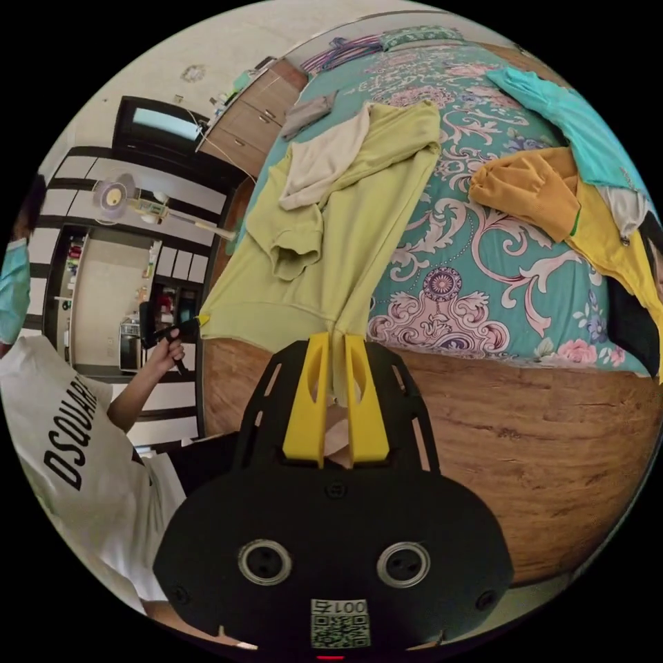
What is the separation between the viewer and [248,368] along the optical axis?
1459mm

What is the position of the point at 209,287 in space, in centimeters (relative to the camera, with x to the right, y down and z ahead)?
(-158.8, -63.7, 218.0)

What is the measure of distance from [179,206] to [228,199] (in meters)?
0.74

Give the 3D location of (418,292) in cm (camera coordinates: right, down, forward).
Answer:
(11.3, -5.7, 23.3)

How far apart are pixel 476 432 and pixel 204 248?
10.052ft

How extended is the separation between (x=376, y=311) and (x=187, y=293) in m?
2.71

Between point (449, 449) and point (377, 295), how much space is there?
77.4 cm

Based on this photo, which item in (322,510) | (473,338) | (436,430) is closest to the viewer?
(322,510)

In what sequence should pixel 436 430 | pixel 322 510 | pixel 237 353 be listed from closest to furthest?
pixel 322 510
pixel 436 430
pixel 237 353

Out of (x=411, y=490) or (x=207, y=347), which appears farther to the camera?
(x=207, y=347)

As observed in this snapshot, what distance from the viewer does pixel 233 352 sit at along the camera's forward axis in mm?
1659

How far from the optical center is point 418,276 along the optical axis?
0.23 metres

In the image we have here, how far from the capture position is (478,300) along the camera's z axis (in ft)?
0.61

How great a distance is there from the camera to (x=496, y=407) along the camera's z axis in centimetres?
54.6

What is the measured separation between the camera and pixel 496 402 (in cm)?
55.0

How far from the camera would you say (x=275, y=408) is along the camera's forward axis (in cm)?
7.3

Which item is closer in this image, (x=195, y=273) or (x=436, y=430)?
(x=436, y=430)

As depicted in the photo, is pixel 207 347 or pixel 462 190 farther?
pixel 207 347

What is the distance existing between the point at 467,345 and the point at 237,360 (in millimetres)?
1735

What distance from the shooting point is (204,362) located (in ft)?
7.23

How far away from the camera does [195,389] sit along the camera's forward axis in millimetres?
2149

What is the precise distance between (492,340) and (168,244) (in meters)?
2.83

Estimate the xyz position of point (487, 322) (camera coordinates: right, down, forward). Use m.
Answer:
(0.183, -0.017, 0.182)
